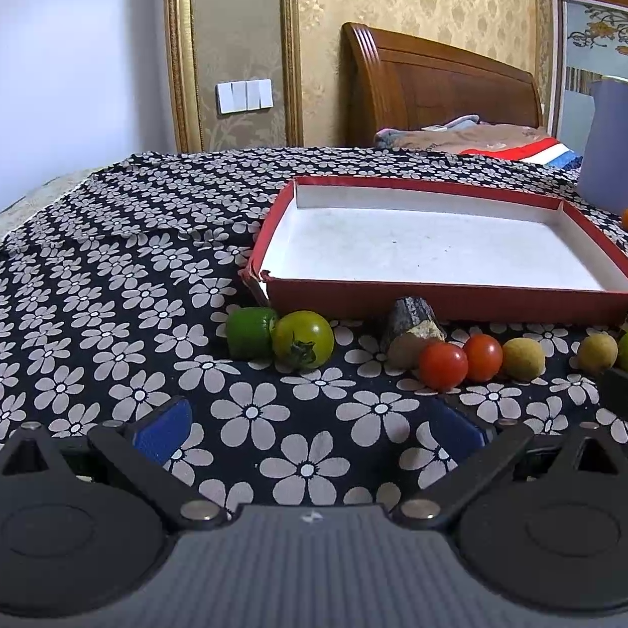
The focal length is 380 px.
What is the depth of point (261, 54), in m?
0.904
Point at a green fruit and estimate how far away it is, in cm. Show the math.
Position in the image: (302, 334)
Opposite edges: (272, 339), (334, 339)
Span in pixels = 334 - 272 = 62 px
Physical span ≈ 3.4 cm
Distance from the camera = focal length * physical span / span in pixels = 380 * 3.4 / 62 = 20.8 cm
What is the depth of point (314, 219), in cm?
36.7
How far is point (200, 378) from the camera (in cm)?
19.3
